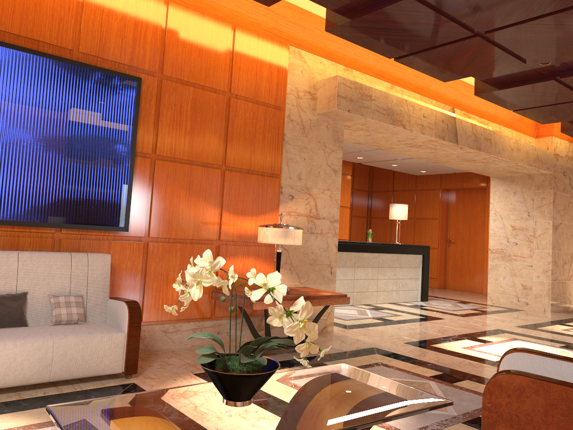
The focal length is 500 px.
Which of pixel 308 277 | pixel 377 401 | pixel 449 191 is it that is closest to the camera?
pixel 377 401

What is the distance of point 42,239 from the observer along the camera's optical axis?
4.15 meters

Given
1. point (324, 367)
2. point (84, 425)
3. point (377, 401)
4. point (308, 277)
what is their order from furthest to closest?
point (308, 277), point (324, 367), point (377, 401), point (84, 425)

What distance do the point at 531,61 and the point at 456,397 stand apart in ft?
12.3

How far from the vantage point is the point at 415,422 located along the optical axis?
331 centimetres

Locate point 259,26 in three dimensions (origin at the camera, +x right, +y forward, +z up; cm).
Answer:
(-31, 569, 193)

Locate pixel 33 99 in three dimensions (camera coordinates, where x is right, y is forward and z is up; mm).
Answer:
(-2084, 4080, 783)

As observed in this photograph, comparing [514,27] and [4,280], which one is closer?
[4,280]

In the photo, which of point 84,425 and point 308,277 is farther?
point 308,277

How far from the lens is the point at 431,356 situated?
525 cm

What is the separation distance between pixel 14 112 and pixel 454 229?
11572 millimetres

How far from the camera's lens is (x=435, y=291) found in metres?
12.6

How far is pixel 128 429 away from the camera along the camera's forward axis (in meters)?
1.71

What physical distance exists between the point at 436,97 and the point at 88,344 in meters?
6.35

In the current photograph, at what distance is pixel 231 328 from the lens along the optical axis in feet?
17.7

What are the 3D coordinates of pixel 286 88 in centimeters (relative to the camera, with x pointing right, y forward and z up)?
(0, 596, 128)

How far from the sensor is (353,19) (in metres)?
4.75

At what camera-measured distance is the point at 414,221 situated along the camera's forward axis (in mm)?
13881

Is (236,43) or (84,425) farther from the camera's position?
(236,43)

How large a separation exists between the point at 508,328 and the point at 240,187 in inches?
189

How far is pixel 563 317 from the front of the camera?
905 cm

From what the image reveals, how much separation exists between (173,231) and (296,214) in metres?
1.67

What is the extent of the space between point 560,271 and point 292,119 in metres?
7.18
